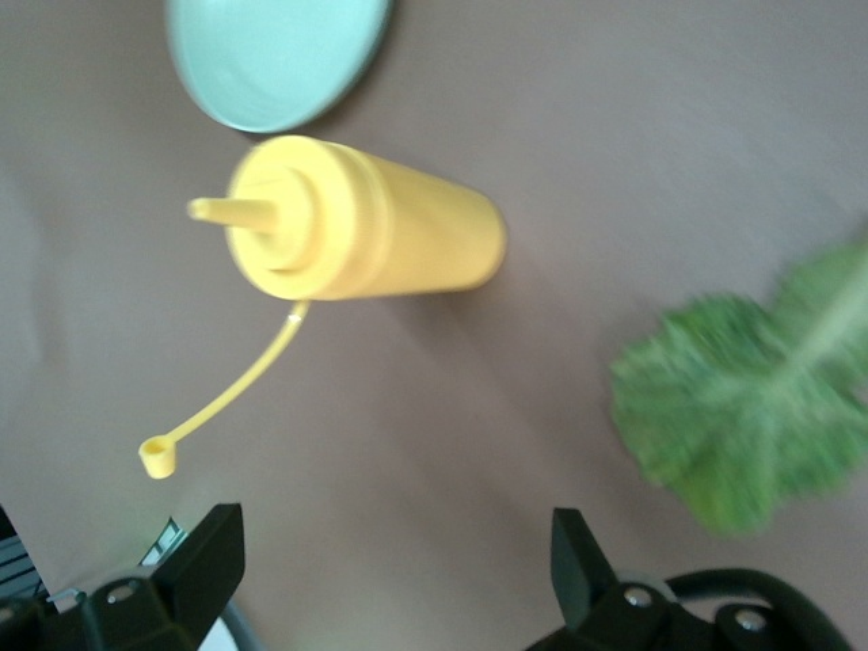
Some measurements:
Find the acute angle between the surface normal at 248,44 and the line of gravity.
2 deg
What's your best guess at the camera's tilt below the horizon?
62 deg
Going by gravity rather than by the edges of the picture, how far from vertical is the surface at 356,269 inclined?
2 deg
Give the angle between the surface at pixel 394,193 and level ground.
90 deg
